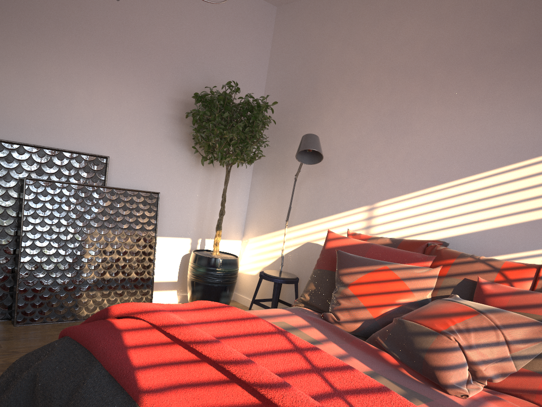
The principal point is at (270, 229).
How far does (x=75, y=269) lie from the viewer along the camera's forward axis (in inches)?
136

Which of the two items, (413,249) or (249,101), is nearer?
(413,249)

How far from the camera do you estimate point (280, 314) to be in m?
2.49

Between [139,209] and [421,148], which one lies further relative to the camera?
[139,209]

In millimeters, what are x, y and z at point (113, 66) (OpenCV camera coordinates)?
(-1220, -1256, 3619)

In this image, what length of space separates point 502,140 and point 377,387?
6.60 feet

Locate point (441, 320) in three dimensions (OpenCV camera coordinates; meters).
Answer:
(0.75, 0.40, 2.06)

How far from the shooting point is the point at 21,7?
316 cm

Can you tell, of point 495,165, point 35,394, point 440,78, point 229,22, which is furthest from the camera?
point 229,22

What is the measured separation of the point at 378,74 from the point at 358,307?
197 cm

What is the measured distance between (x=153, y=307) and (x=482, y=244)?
6.78 ft

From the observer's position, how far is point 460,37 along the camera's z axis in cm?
311

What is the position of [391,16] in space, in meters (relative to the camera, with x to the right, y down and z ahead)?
(0.91, -1.60, 3.53)

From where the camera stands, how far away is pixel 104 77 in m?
3.59

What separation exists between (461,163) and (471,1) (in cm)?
106

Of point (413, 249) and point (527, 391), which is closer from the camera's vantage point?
point (527, 391)

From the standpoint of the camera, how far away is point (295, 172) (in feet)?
13.9

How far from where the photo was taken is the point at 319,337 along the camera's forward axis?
7.29ft

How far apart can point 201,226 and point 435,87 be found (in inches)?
92.0

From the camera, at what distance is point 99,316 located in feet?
7.44

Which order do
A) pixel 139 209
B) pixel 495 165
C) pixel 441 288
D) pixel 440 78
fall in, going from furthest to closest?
pixel 139 209, pixel 440 78, pixel 495 165, pixel 441 288

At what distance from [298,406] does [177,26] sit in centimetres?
350

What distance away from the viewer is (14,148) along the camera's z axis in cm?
320
